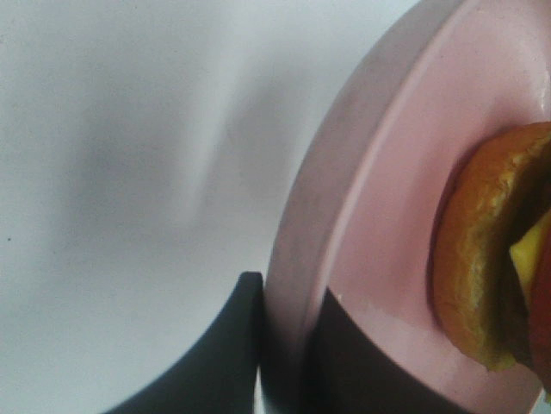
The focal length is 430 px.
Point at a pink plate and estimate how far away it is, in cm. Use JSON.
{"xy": [458, 73], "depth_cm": 14.1}
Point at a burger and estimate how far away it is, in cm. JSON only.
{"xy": [492, 241], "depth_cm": 14.5}
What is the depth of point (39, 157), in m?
0.172
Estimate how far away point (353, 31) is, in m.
0.275
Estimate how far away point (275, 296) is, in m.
0.093
